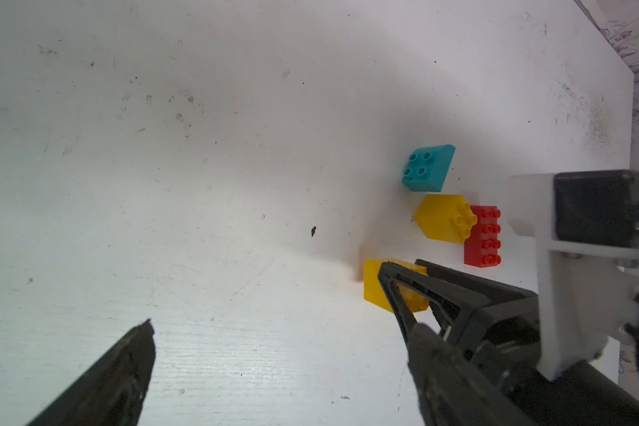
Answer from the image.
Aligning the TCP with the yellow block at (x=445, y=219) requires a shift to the right.
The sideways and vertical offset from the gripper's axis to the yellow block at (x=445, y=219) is 16 cm to the right and 8 cm down.
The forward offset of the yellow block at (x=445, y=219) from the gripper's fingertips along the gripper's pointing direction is 17 cm.
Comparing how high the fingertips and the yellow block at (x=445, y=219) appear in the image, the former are lower.
